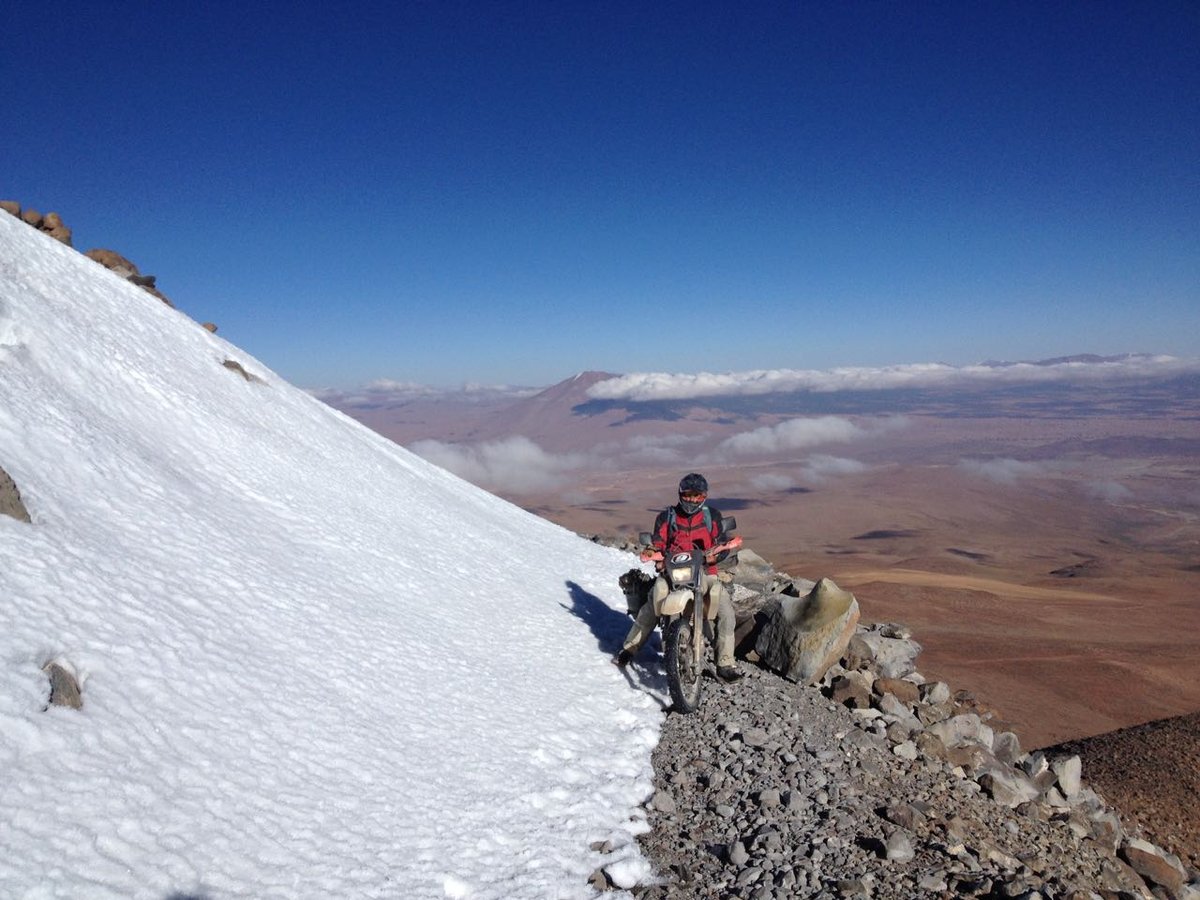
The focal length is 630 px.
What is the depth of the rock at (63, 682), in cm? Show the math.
Opposite edges: (54, 660), (62, 707)
True span: about 26.5 cm
Span in the image = sqrt((62 - 54)^2 + (707 - 660)^2) = 48 px
Distance = focal length * true span / span in the image = 630 * 26.5 / 48 = 347.8 cm
